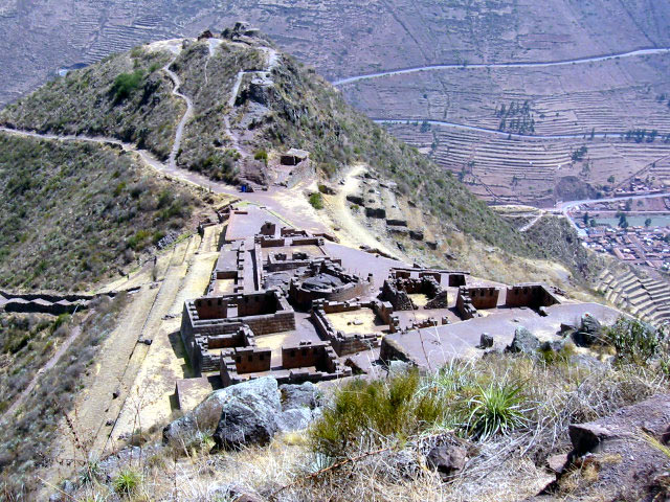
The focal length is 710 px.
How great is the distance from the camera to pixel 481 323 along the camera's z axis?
2355 cm

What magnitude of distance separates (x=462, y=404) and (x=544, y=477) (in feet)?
5.42

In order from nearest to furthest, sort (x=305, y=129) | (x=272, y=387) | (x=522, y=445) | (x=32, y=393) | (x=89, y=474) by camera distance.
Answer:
(x=522, y=445) < (x=89, y=474) < (x=272, y=387) < (x=32, y=393) < (x=305, y=129)

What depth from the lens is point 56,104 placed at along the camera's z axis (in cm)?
7350

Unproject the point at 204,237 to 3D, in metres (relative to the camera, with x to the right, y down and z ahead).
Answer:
(-6.89, -0.69, 37.53)

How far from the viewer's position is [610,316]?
25.7m

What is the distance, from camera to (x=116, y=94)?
69.9 m

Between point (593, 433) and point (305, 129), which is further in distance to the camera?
point (305, 129)

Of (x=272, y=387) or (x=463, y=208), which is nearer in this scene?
(x=272, y=387)

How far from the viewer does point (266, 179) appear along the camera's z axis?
160ft

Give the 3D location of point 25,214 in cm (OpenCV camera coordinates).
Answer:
(-2383, -278, 5466)

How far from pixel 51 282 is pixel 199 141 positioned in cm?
1821

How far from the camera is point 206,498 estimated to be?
26.5ft

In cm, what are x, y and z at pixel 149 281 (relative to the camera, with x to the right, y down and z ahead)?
(-866, 144, 3306)

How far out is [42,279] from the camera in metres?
42.2

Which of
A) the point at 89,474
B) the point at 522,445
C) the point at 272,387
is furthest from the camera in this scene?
the point at 272,387

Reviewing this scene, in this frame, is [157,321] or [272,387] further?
[157,321]

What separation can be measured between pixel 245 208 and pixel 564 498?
35.6 metres

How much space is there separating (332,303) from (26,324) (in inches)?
695

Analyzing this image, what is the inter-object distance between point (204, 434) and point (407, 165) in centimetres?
6059

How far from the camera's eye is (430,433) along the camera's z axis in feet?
27.7

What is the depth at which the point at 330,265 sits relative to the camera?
93.6ft

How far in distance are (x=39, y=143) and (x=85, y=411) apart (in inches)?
2028
